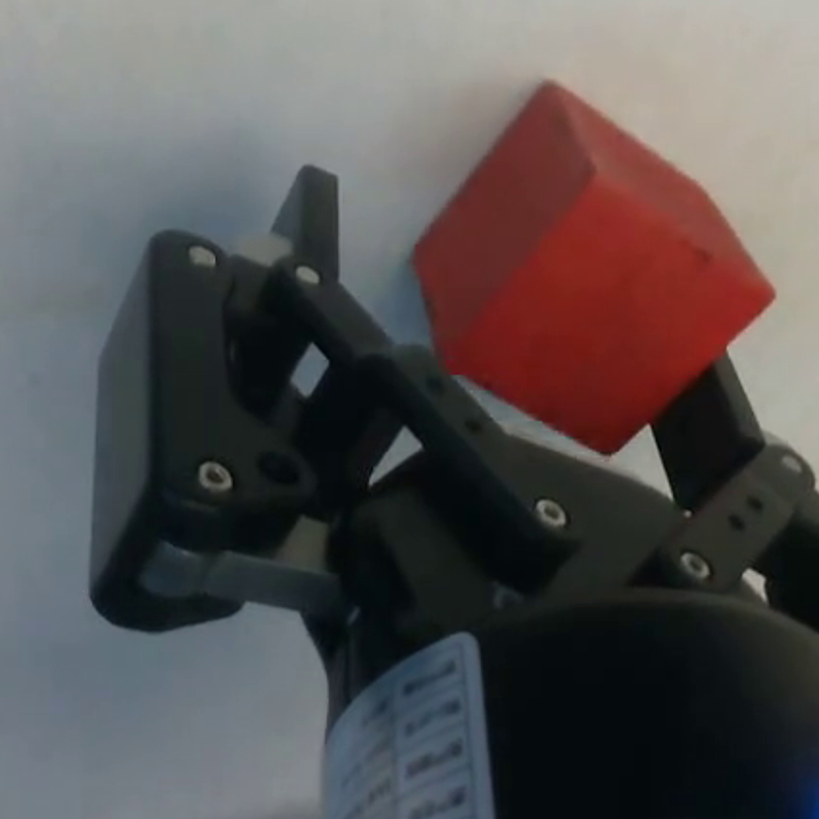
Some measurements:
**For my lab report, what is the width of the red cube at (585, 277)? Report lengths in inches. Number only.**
2.6

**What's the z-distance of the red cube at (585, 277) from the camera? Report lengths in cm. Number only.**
22.2

